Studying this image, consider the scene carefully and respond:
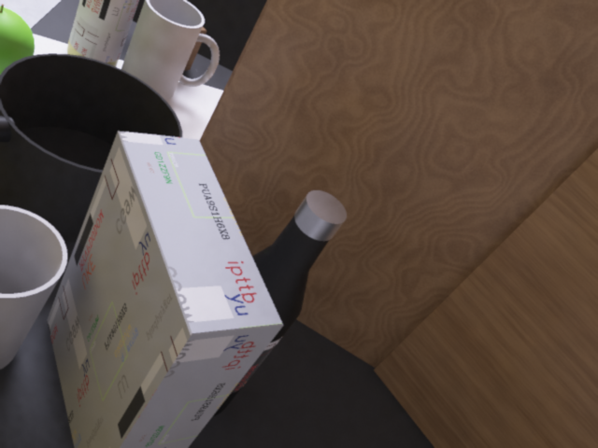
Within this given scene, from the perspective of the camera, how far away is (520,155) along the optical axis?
48.6cm

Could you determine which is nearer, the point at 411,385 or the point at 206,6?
the point at 411,385

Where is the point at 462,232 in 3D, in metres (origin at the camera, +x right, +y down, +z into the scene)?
(0.142, 0.008, 0.538)

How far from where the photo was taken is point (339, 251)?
586 millimetres

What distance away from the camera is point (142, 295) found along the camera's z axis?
0.357 meters

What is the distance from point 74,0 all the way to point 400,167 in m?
0.601

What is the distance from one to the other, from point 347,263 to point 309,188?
0.086 m

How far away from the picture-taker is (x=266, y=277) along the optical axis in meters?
0.426

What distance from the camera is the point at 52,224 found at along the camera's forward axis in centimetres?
56.1

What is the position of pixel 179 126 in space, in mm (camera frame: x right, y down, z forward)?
(-120, -98, 621)

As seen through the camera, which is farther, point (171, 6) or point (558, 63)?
point (171, 6)

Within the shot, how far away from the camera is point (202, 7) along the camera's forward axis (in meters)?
1.173

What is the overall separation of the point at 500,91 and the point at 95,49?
51.1cm

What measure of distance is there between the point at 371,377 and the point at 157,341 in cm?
35.4

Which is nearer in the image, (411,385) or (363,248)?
(363,248)

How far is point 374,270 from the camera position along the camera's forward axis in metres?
0.587

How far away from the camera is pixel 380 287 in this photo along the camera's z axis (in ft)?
1.955
